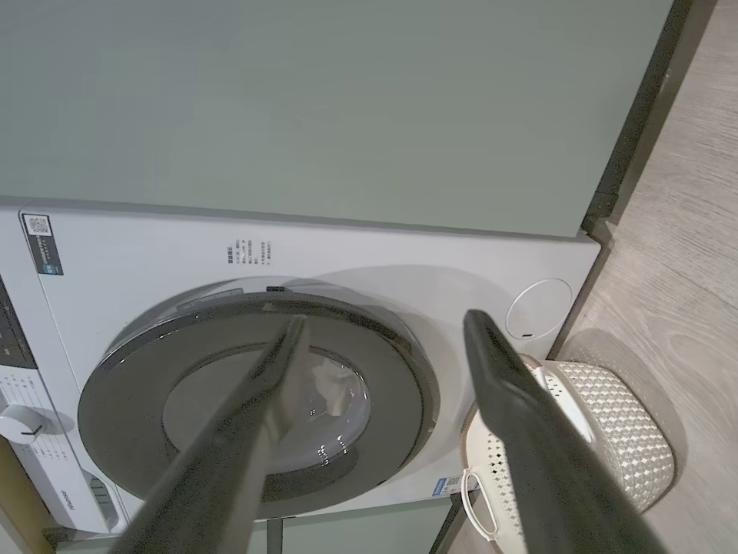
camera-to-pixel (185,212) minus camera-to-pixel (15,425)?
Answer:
-0.063 m
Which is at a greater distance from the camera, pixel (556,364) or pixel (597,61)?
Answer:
Pixel (556,364)
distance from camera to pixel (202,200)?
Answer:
0.395 m
